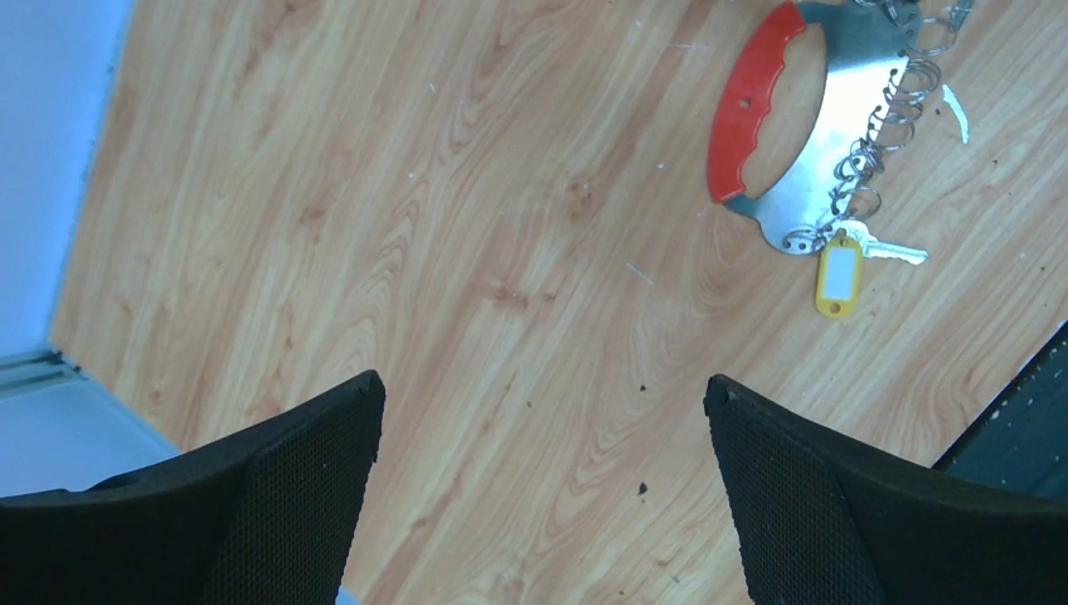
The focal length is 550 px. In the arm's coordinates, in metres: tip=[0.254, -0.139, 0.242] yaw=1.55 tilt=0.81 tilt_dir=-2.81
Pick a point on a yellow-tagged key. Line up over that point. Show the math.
Yellow-tagged key: pixel (843, 252)
Spot straight below the gripper: (662, 296)
Gap right in the picture ~ 0.105 m
Gap up in the picture ~ 0.032 m
Picture right, in the arm's axes = (cos(yaw), sin(yaw)) = (cos(1.55), sin(1.55)) = (0.021, 1.000)
Picture up, in the arm's axes = (-sin(yaw), cos(yaw)) = (-1.000, 0.021)
Move = gap right * picture right + gap up * picture up = 0.105 * (0.021, 1.000) + 0.032 * (-1.000, 0.021) = (-0.030, 0.106) m
Goal = tip + move = (0.254, -0.139) + (-0.030, 0.106) = (0.224, -0.033) m
Distance to move = sqrt((-0.030)**2 + 0.106**2) = 0.110 m
Lined up before moving (within 0.02 m)? 0.110 >= 0.02, so no
